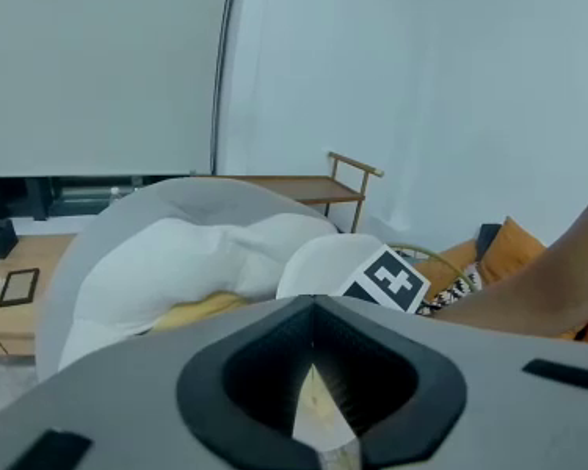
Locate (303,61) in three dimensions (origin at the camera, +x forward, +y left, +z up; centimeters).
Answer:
(84.9, -3.4, 75.2)

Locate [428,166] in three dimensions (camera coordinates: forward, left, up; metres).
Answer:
(1.208, -0.788, 0.368)

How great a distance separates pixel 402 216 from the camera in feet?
4.738

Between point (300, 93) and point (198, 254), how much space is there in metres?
0.869

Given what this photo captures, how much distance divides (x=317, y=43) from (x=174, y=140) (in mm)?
801

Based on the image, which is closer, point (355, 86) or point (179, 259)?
point (179, 259)

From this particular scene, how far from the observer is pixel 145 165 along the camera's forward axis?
3.184ft

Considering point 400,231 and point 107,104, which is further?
point 400,231

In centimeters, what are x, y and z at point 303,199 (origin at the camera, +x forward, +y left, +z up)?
(85.5, -3.4, 12.7)

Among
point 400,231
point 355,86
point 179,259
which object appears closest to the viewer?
point 179,259

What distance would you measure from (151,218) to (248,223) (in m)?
0.188

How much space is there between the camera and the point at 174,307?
46.1 cm

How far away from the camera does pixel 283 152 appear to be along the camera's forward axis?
3.437 ft

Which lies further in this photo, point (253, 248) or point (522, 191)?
point (522, 191)

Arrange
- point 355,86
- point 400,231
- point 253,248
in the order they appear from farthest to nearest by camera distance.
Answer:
point 400,231 > point 355,86 > point 253,248

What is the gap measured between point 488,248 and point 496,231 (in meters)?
0.111

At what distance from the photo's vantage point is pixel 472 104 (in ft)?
2.931

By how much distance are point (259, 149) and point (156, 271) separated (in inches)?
30.01

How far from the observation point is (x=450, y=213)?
1.164 m

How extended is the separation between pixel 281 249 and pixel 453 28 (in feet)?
4.858

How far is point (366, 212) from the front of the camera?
148.7 cm

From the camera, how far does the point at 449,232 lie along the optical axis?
1.197 m

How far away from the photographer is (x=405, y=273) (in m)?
0.232
